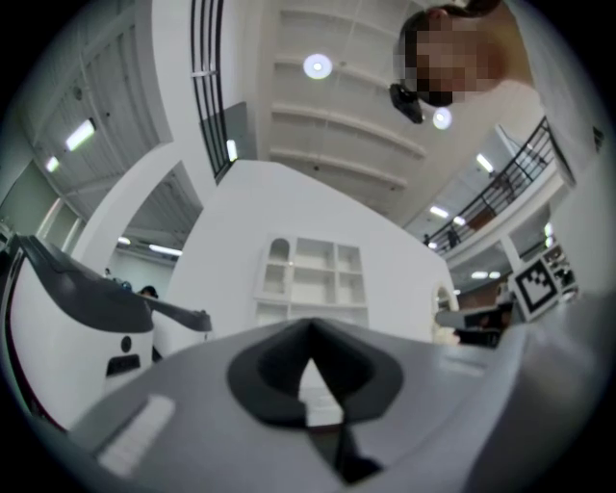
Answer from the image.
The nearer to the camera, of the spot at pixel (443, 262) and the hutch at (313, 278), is the hutch at (313, 278).
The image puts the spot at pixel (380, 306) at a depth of 1.44 metres.
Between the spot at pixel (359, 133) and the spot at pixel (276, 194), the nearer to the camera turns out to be the spot at pixel (276, 194).
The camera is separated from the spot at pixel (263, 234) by 1.62 metres.
